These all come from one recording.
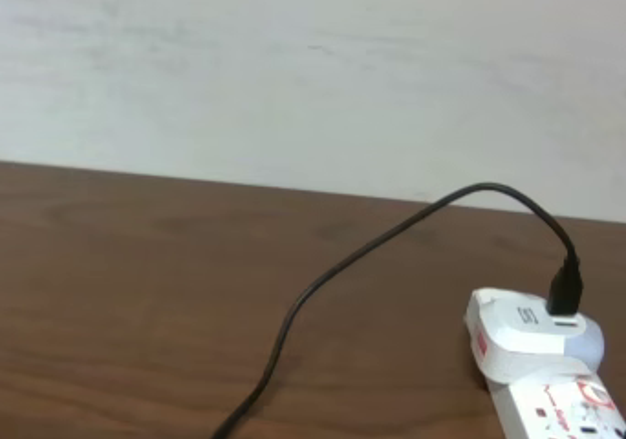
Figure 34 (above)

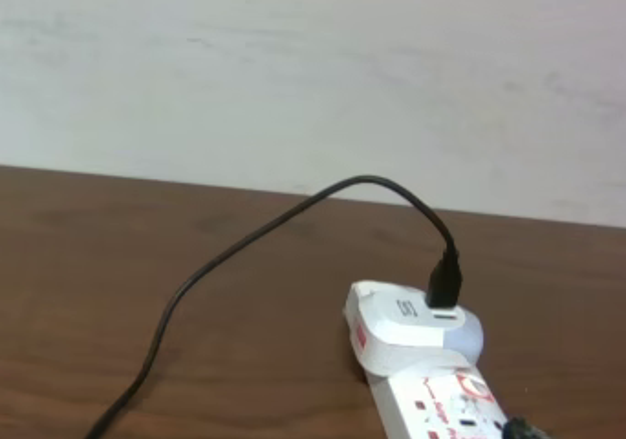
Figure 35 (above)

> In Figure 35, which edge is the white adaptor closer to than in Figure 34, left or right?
Left.
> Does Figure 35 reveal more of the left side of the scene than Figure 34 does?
No.
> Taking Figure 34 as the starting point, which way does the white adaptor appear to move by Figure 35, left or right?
Left.
